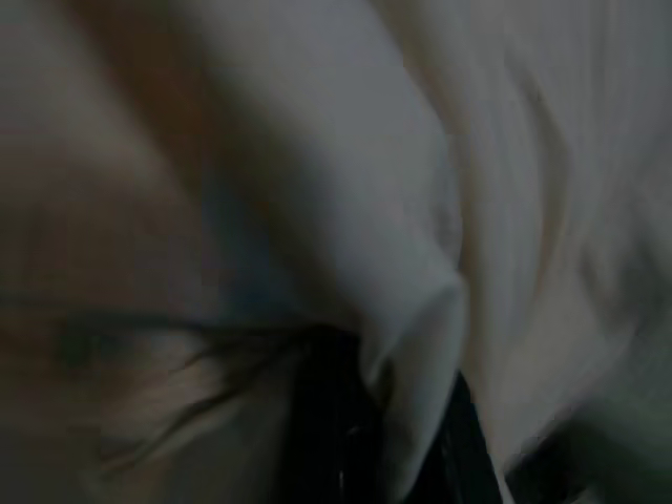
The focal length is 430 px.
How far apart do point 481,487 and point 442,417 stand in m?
0.010

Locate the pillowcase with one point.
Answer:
(420, 347)

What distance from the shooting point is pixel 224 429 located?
0.281 feet

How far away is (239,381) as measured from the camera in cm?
8.5

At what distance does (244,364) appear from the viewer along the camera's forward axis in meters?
0.084

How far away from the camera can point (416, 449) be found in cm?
6.2

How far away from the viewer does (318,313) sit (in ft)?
0.241

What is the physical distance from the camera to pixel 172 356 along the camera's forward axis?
0.082 metres

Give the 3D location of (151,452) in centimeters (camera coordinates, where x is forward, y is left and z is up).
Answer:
(8.8, 3.9, -4.3)

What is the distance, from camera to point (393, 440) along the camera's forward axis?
0.208 feet

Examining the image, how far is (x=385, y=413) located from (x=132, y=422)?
54 millimetres

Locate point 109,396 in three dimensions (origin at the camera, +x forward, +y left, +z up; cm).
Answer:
(8.3, 4.5, -2.9)

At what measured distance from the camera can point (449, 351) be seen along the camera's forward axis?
0.066 meters
